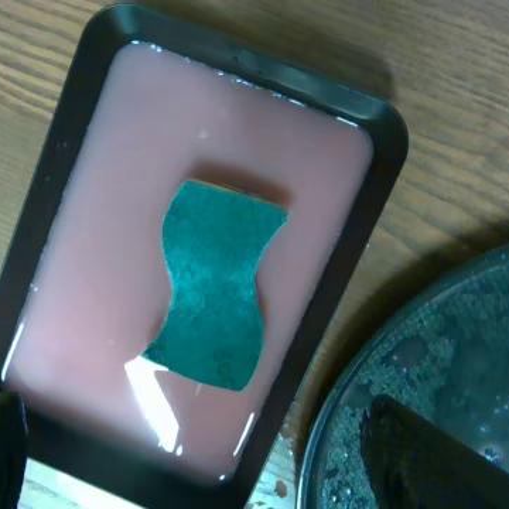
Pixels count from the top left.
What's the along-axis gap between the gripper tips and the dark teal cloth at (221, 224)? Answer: Something like 175 mm.
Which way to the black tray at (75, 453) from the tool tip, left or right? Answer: The black tray at (75, 453)? left.
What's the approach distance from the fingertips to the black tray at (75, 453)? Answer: Approx. 140 mm.
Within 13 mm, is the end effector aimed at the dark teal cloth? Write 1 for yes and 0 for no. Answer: 0
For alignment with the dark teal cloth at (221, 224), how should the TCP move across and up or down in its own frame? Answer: It's 16 mm to the right and 28 mm down in the gripper's frame.
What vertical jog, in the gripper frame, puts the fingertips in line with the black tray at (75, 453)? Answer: The TCP, moving up or down in the tool frame to center on the black tray at (75, 453), needs to go 176 mm down.
